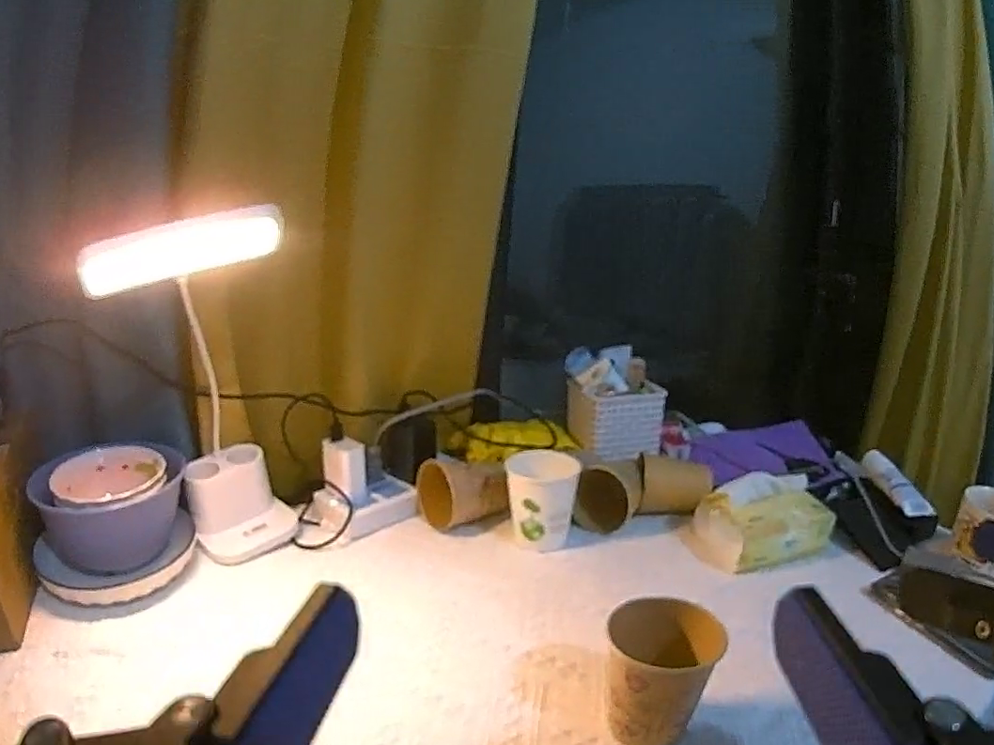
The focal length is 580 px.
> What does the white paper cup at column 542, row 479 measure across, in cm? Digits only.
6.1
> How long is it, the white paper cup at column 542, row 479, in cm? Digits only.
9.8
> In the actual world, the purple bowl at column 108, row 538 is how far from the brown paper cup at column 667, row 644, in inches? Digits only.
17.3
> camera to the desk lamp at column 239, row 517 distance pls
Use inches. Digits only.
19.7
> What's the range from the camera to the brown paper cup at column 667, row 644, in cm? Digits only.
35.5
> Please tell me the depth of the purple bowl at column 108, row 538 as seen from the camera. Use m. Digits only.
0.357
